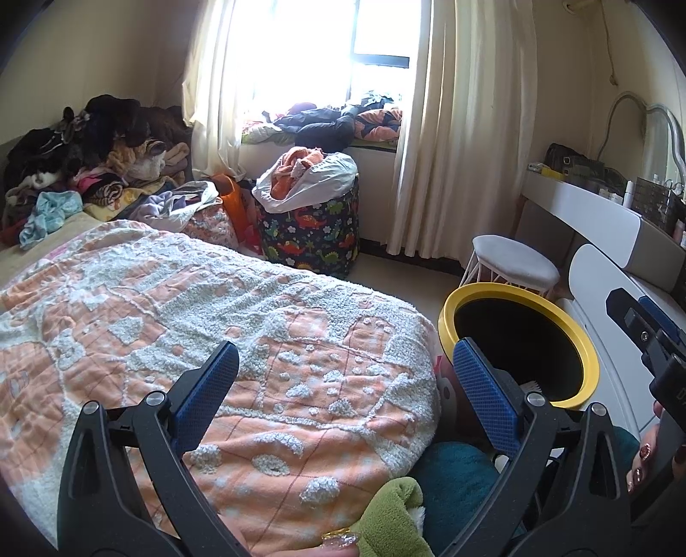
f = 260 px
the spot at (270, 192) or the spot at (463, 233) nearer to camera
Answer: the spot at (270, 192)
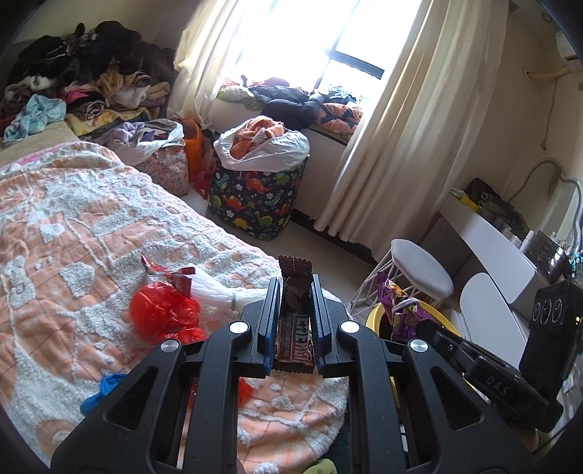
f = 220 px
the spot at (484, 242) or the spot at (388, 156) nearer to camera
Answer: the spot at (484, 242)
